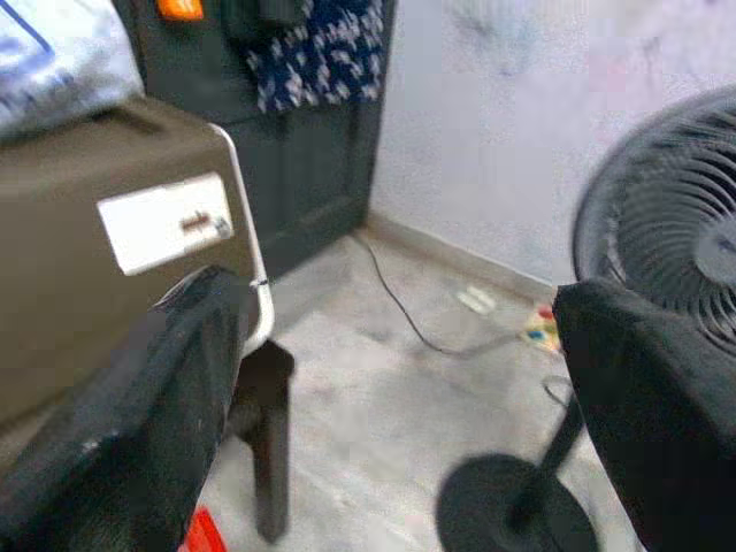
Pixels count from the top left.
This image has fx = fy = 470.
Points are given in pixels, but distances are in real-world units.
Question: So how far is pixel 579,304 from pixel 492,470?
Answer: 921 millimeters.

Question: Depth ordering question: pixel 579,304 in front of pixel 245,240 relative to the camera? Answer yes or no.
Answer: Yes.

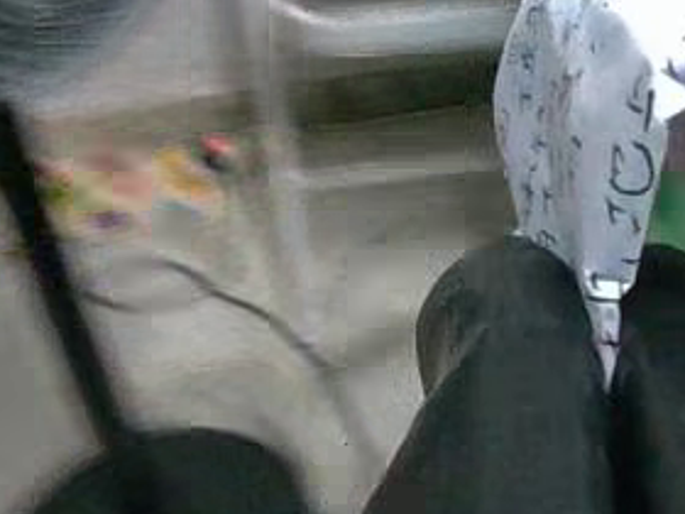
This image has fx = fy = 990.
Question: So how far is pixel 216,206 from pixel 429,326?
Answer: 1256 millimeters.

Question: Depth ordering question: pixel 561,468 in front of pixel 216,206 relative to the camera? Answer yes or no.
Answer: Yes.

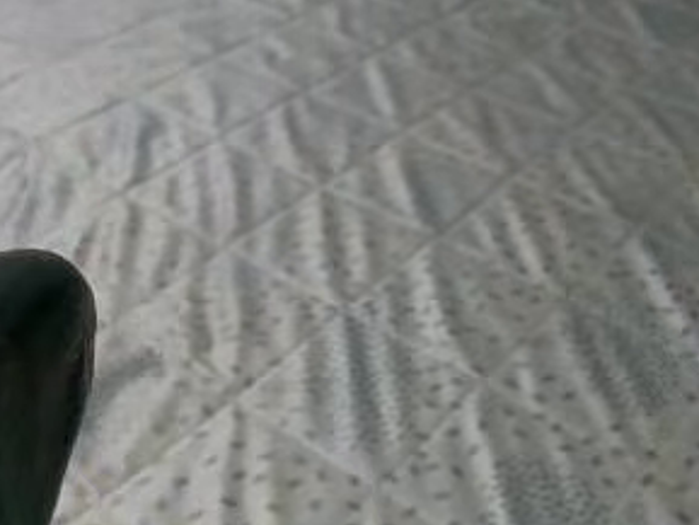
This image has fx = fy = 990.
Question: So how far is pixel 504,514 from pixel 39,139?
Answer: 438 millimeters.

Question: Depth ordering question: pixel 281,245 in front of pixel 550,102 relative to the camera? Answer yes or no.
Answer: Yes.

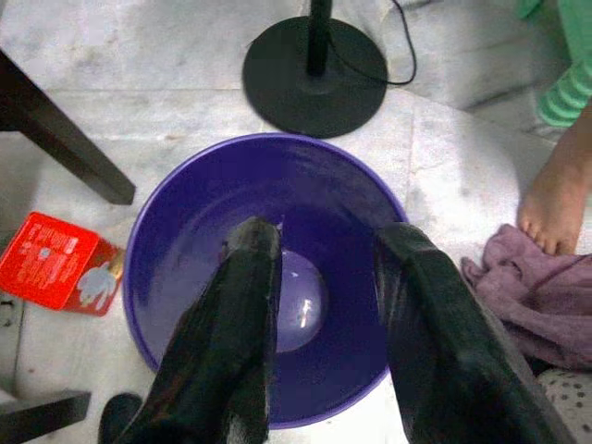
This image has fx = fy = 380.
Question: So how far is pixel 213,190 from pixel 376,27?
Answer: 592 millimeters.

Question: Depth ordering question: pixel 213,190 in front of pixel 171,96 relative to the camera? Answer yes or no.
Answer: Yes.

